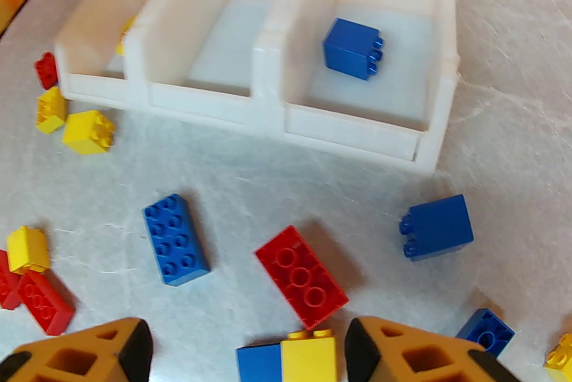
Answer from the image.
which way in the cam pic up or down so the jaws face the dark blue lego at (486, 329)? down
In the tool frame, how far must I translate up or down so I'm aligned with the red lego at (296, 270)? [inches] down 3.3
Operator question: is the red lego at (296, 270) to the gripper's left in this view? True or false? false
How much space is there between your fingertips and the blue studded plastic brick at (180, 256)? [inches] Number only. 6.5
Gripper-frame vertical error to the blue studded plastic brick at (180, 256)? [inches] down 3.8
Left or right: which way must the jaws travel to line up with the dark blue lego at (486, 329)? right
